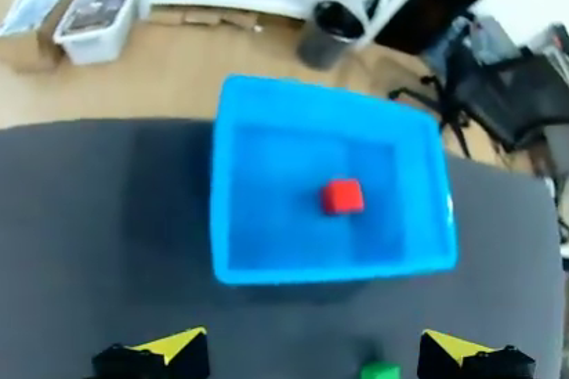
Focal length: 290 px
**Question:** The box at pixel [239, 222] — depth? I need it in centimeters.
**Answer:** Somewhere near 26.7 centimeters.

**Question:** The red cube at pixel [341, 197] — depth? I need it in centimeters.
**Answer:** Somewhere near 27.7 centimeters.

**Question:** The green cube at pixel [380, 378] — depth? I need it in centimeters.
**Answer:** Somewhere near 26.4 centimeters.

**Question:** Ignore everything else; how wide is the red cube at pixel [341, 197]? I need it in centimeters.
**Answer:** Around 4.1 centimeters, I'd say.

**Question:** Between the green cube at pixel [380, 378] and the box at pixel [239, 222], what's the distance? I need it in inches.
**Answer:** That's roughly 8.3 inches.

